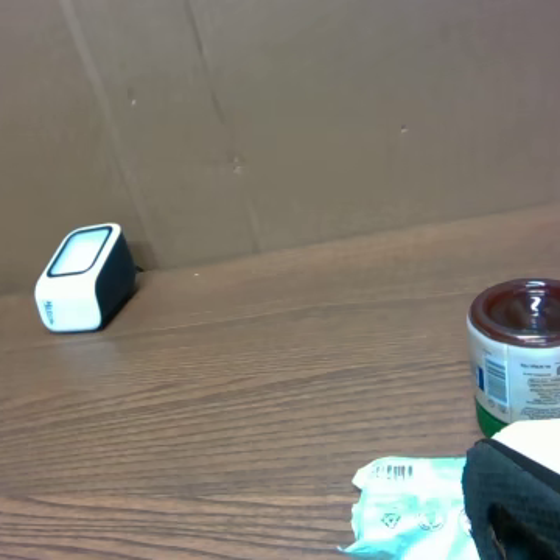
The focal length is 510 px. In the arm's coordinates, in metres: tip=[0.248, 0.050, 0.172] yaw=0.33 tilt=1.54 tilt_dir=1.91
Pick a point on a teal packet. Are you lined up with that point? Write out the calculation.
Teal packet: at (408, 512)
Spot straight below the gripper: below the picture
Offset right in the picture ≈ 0.047 m
Offset up in the picture ≈ 0.097 m
Picture right, in the arm's axes = (cos(yaw), sin(yaw)) = (cos(0.33), sin(0.33)) = (0.946, 0.324)
Picture up, in the arm's axes = (-sin(yaw), cos(yaw)) = (-0.324, 0.946)
Move = offset right · picture right + offset up · picture up = 0.047 · (0.946, 0.324) + 0.097 · (-0.324, 0.946) = (0.013, 0.107) m
New position = tip + move = (0.248, 0.050) + (0.013, 0.107) = (0.261, 0.157) m
Distance to move = √(0.013² + 0.107²) = 0.108 m
Lined up (within 0.02 m)? 0.108 ≥ 0.02, so no
